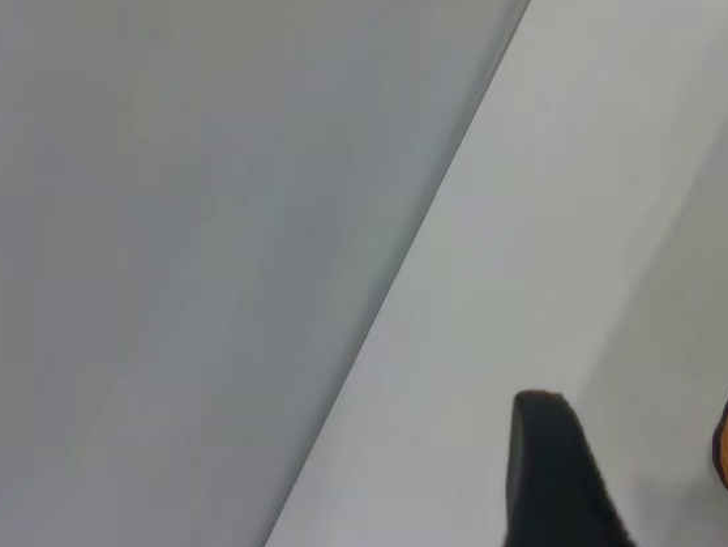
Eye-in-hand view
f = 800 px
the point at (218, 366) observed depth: 58.2 cm
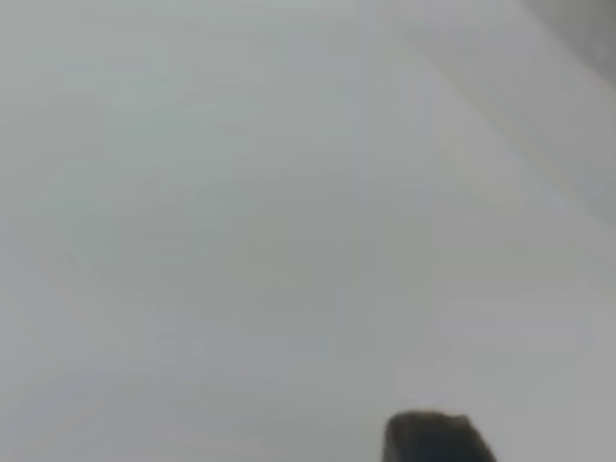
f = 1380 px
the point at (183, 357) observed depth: 47.4 cm
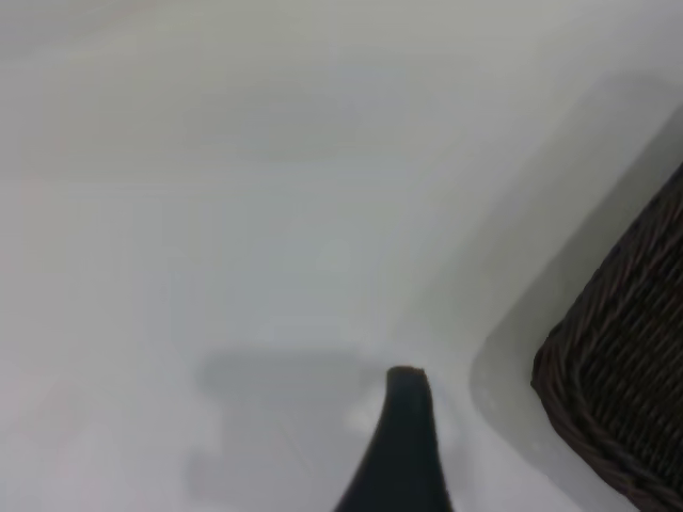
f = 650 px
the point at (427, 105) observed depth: 44.4 cm
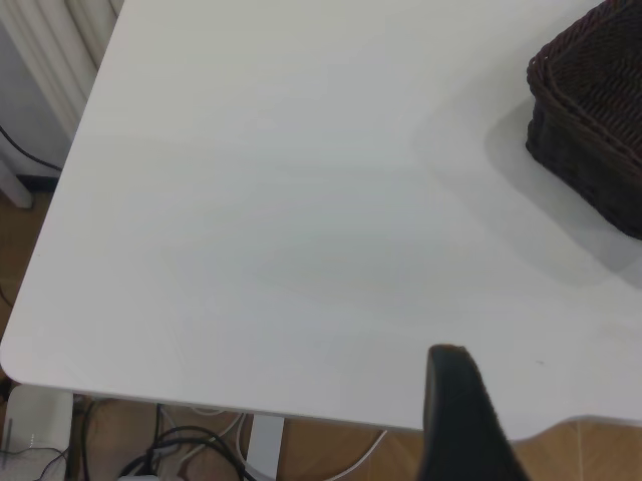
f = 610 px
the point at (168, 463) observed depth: 113.2 cm
